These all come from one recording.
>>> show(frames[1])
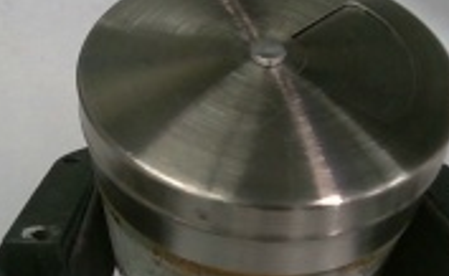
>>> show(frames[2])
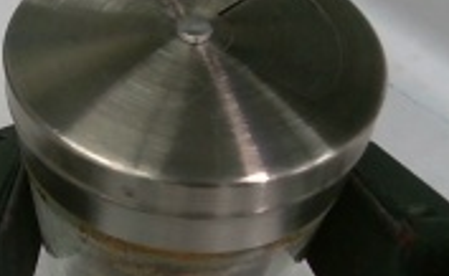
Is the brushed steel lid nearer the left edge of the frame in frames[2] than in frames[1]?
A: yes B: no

A

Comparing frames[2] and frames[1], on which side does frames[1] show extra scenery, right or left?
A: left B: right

A

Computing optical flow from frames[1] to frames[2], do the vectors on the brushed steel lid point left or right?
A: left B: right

A

